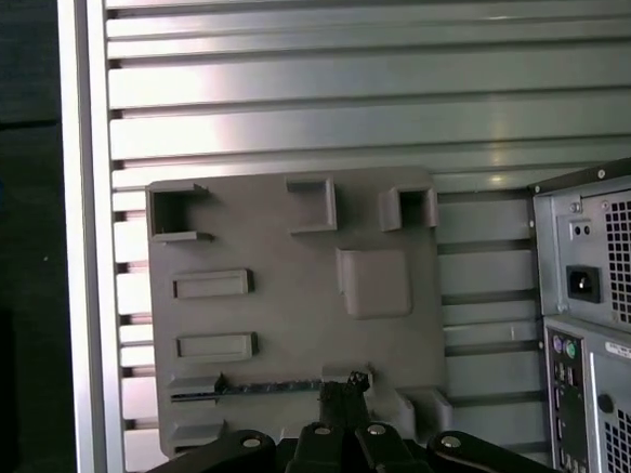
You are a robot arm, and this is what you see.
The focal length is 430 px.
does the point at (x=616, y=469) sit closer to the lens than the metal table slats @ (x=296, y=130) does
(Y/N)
Y

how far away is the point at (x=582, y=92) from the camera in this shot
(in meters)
0.339 meters

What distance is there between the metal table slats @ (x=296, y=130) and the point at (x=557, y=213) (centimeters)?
20.8 centimeters

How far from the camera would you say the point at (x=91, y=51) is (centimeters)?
33.0 centimeters

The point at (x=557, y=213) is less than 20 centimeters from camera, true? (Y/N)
N

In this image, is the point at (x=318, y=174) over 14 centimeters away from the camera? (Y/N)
Y

